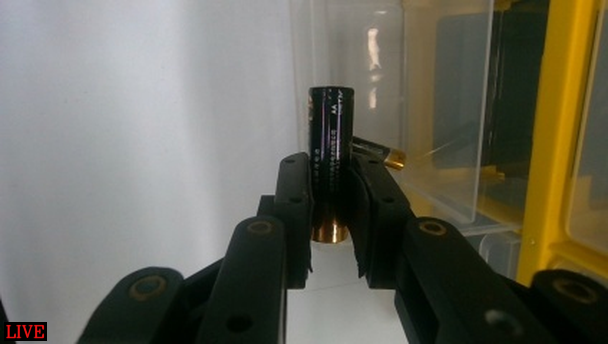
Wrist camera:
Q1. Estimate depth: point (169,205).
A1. Approximately 0.219 m.

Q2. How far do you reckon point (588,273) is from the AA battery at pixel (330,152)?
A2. Best guess: 0.109 m.

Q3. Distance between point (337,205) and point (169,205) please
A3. Around 0.156 m, point to point.

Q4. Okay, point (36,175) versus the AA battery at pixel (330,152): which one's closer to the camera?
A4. The AA battery at pixel (330,152), it seems.

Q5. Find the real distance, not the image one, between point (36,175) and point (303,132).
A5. approx 0.177 m

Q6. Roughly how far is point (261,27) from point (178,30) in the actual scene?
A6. I'd say 0.052 m.

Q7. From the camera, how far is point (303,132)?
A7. Roughly 0.223 m.

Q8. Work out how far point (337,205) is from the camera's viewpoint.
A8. Estimated at 0.105 m.

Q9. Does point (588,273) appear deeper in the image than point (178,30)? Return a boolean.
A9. false

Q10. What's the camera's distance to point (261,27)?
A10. 0.202 m, roughly.

